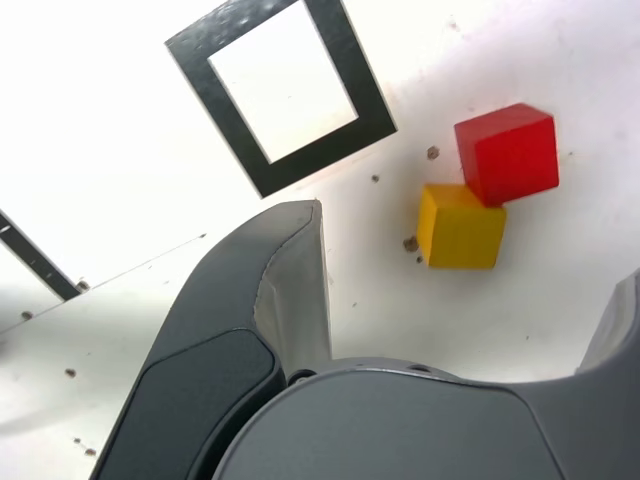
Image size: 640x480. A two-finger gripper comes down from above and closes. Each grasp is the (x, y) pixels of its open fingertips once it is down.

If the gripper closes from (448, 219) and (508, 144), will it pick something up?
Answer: No

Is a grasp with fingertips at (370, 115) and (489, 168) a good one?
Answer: No

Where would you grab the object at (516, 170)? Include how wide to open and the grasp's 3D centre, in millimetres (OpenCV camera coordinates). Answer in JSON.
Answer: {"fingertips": [[409, 159], [520, 208]], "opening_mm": 79, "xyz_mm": [92, -34, 239]}

